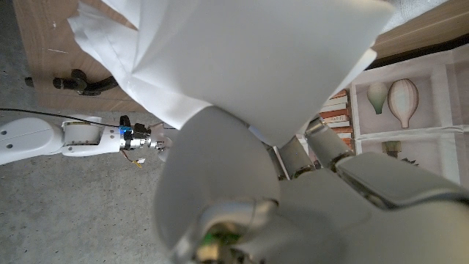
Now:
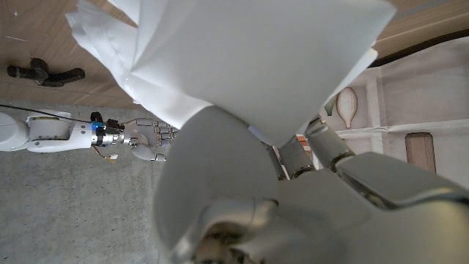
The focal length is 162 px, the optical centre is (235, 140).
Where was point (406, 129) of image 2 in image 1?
out of view
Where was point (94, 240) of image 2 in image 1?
[128, 239]
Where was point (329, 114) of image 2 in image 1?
[378, 112]
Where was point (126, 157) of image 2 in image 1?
[156, 159]
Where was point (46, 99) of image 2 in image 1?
[87, 107]
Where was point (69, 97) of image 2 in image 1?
[106, 104]
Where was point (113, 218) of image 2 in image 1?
[145, 218]
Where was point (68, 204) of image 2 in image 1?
[106, 204]
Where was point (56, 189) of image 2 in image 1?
[96, 190]
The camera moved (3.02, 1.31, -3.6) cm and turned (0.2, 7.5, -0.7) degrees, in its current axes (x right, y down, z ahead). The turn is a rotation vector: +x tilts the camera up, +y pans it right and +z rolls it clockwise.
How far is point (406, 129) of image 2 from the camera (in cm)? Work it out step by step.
Match in image 1: out of view, so can't triangulate
Depth ≈ 47.6 cm
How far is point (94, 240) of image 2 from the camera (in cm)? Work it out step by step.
Match in image 1: (128, 239)
Lens distortion: small, but non-square pixels can throw off triangulation
Depth ≈ 77.5 cm
